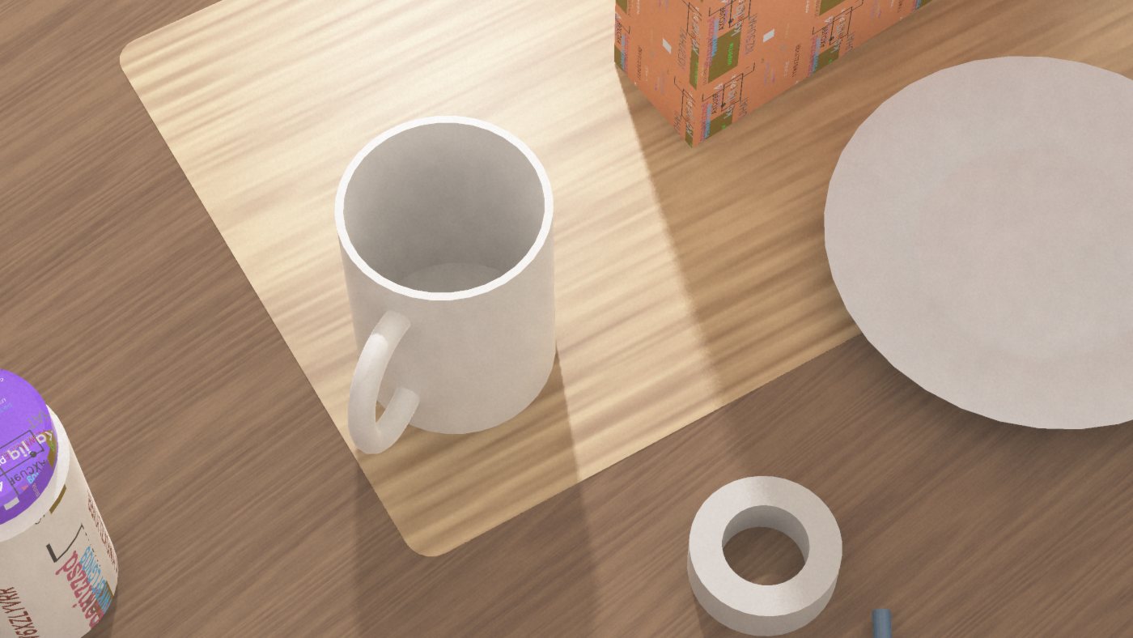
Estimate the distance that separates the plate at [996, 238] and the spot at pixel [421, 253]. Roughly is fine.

23 centimeters

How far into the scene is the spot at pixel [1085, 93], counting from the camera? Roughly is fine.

96 centimeters

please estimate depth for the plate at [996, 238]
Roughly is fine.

94 centimeters

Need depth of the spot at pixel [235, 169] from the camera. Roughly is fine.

96 centimeters

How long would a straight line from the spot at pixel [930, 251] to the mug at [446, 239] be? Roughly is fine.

19 centimeters

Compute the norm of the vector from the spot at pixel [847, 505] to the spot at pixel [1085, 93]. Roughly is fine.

21 centimeters

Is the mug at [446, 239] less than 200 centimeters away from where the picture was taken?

Yes

